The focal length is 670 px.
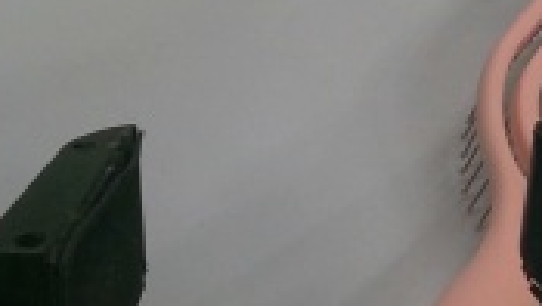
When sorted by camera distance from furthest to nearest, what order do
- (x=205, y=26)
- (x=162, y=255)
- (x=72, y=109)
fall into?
(x=205, y=26), (x=72, y=109), (x=162, y=255)

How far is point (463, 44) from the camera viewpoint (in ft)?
0.73

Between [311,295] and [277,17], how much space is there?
0.313 feet

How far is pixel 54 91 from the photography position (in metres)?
0.19

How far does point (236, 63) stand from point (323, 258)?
6.8 cm

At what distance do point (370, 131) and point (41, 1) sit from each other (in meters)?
0.11

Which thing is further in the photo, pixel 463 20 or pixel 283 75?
pixel 463 20

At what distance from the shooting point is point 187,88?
0.657ft

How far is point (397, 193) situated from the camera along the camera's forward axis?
0.19 m

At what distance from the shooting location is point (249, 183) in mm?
185

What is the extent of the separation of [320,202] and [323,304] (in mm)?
29

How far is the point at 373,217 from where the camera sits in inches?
7.22

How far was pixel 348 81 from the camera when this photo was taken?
20.8 centimetres

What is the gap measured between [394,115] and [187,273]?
0.260 feet

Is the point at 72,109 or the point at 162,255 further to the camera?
the point at 72,109

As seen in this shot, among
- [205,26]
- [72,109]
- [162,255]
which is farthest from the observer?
[205,26]

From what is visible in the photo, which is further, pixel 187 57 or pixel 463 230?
pixel 187 57

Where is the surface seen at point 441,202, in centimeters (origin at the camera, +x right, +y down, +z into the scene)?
(4.7, 1.4, 18.8)

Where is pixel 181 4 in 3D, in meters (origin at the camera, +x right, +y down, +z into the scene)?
(-0.029, -0.049, 0.218)

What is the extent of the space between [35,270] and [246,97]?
13.7 centimetres

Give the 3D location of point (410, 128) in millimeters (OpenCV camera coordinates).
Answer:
(42, -7, 201)

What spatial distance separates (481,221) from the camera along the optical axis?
18.5 centimetres

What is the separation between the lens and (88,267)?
77 mm
